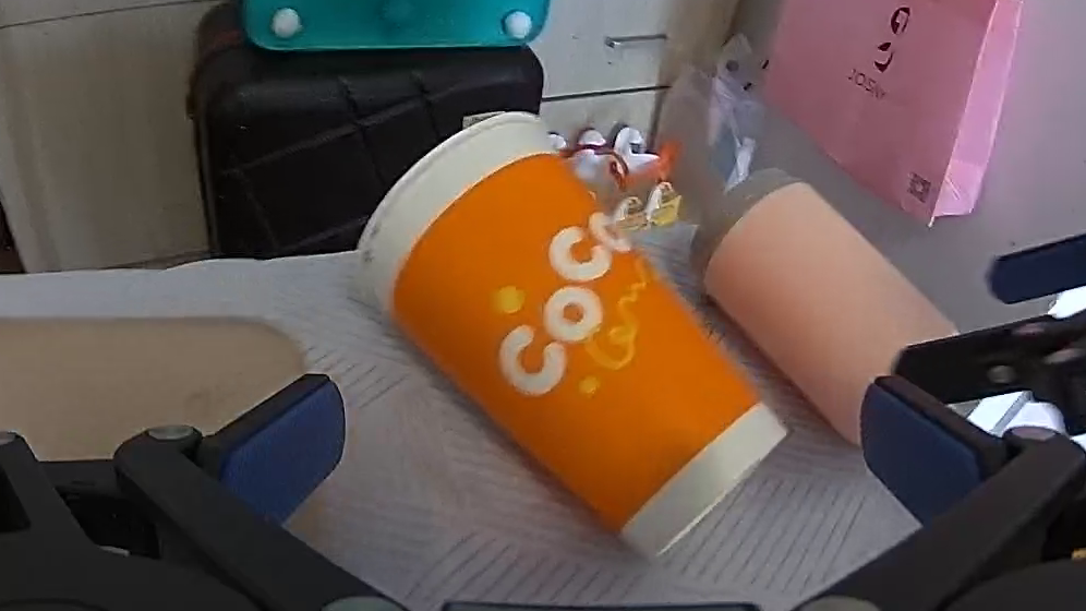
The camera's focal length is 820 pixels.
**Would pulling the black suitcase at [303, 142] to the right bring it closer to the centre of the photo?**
Yes.

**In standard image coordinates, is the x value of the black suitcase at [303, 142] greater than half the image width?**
No.

